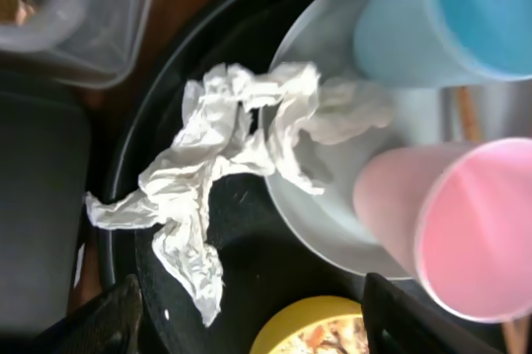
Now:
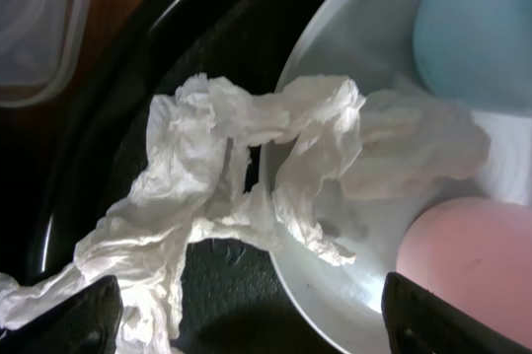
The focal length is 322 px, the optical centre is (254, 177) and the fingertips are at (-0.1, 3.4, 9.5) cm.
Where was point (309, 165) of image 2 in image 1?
[289, 118]
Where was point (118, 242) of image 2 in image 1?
[168, 170]
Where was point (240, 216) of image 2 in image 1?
[246, 156]
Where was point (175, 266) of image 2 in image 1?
[204, 189]
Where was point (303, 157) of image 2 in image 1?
[285, 113]
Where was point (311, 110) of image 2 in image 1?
[289, 82]
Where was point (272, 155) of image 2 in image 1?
[266, 115]
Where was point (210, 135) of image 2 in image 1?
[226, 105]
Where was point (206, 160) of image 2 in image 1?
[223, 121]
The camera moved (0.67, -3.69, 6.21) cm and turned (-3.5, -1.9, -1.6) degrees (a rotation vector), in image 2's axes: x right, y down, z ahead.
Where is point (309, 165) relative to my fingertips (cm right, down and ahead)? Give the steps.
Same point in image 1: (289, 118)
Lens distortion: small
With the camera's turn undone = (289, 118) rotated by (3.5, 1.9, 1.6) degrees = (302, 98)
Disparity in y = 98 - 165 = -67 px
Pixels from centre = 98 - 177 = -79 px
Depth = (focal length · move down - pixels from centre · move ahead) / disparity = (322 · (-3.69) - (-79) · 6.21) / (-67) = (-1188.18 - (-490.59)) / (-67) = -697.59 / (-67) = 10.4 cm
Right of the camera = (x - centre x) · depth / focal length = (309 - 254) · 10.4 / 322 = 1.8 cm
Down from the camera = (y - centre y) · depth / focal length = (165 - 177) · 10.4 / 322 = -0.4 cm
Offset = (right, down, depth) - fingertips = (1.8, -0.4, 10.4) - (-0.1, 3.4, 9.5) = (1.9, -3.8, 0.9) cm
Between the fingers? no
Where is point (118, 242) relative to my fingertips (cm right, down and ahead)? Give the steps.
Same point in image 1: (168, 170)
Lens distortion: small
With the camera's turn undone = (168, 170) rotated by (3.5, 1.9, 1.6) degrees = (180, 148)
Disparity in y = 148 - 242 = -94 px
Pixels from centre = 148 - 177 = -29 px
Depth = (focal length · move down - pixels from centre · move ahead) / disparity = (322 · (-3.69) - (-29) · 6.21) / (-94) = (-1188.18 - (-180.09)) / (-94) = -1008.09 / (-94) = 10.7 cm
Right of the camera = (x - centre x) · depth / focal length = (118 - 254) · 10.7 / 322 = -4.5 cm
Down from the camera = (y - centre y) · depth / focal length = (242 - 177) · 10.7 / 322 = 2.2 cm
Offset = (right, down, depth) - fingertips = (-4.5, 2.2, 10.7) - (-0.1, 3.4, 9.5) = (-4.4, -1.2, 1.2) cm
Between the fingers? no
